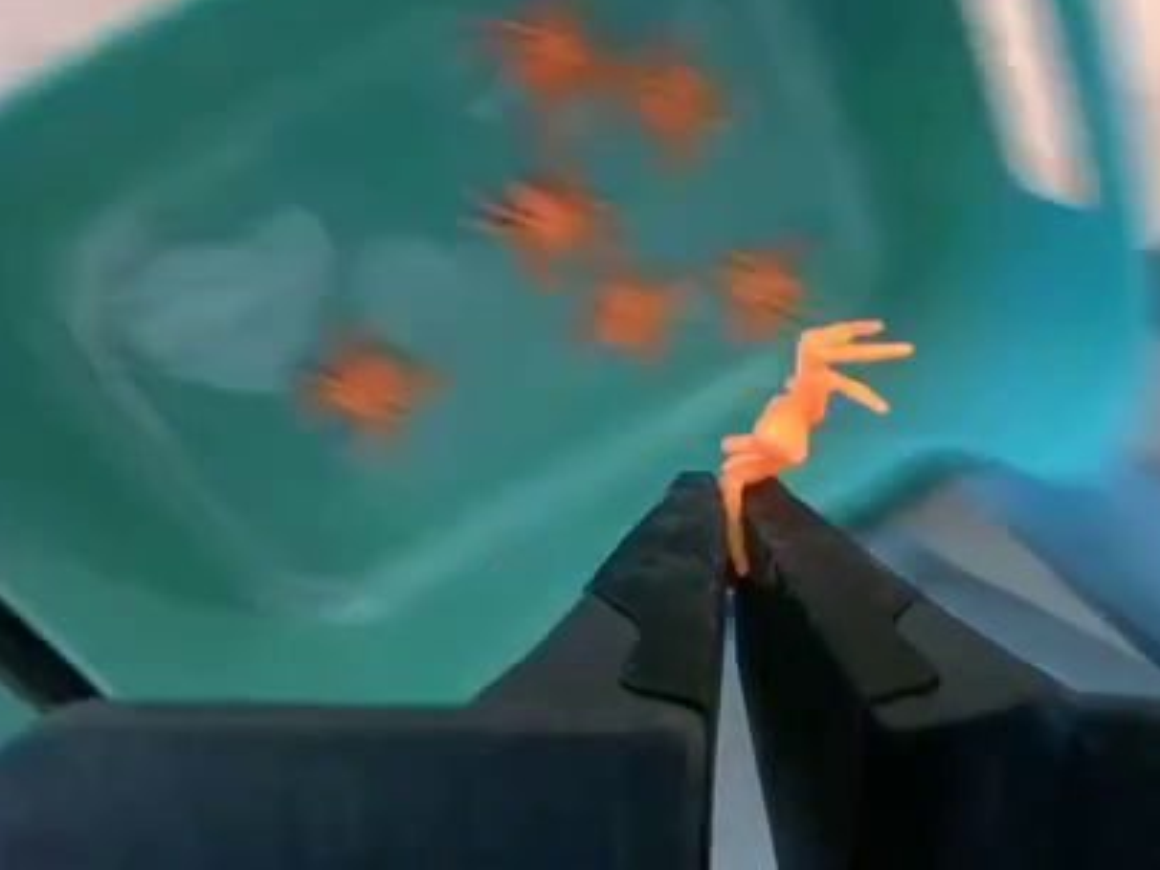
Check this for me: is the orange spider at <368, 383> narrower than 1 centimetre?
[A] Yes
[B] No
[B]

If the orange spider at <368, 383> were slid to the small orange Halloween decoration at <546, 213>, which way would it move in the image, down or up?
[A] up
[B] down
[A]

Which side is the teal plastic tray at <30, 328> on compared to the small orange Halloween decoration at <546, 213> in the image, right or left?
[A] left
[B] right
[A]

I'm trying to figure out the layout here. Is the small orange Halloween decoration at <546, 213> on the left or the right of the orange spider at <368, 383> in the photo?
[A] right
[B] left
[A]

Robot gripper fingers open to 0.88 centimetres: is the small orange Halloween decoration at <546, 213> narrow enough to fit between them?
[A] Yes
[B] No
[B]

